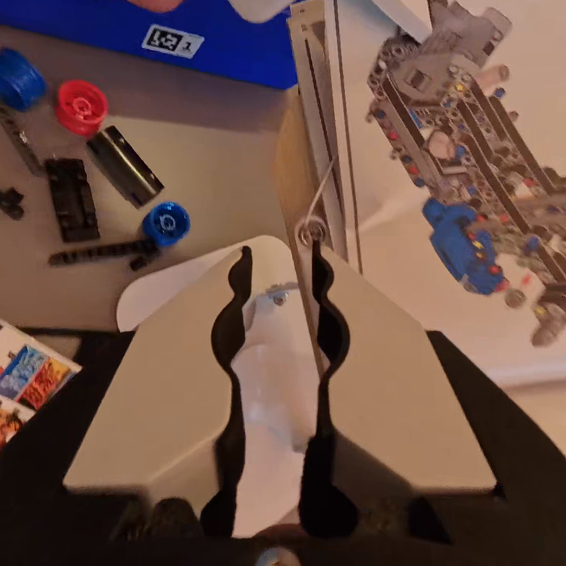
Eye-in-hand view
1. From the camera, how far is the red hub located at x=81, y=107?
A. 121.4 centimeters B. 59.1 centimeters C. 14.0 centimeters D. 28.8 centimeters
D. 28.8 centimeters
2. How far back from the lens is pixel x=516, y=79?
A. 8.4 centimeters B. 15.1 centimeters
B. 15.1 centimeters
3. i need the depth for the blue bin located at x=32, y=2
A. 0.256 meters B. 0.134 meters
A. 0.256 meters
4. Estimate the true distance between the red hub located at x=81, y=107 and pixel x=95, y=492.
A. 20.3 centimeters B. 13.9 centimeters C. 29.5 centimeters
C. 29.5 centimeters
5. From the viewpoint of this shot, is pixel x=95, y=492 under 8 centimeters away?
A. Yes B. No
A. Yes
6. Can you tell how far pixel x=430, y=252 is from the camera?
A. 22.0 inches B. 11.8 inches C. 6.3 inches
C. 6.3 inches
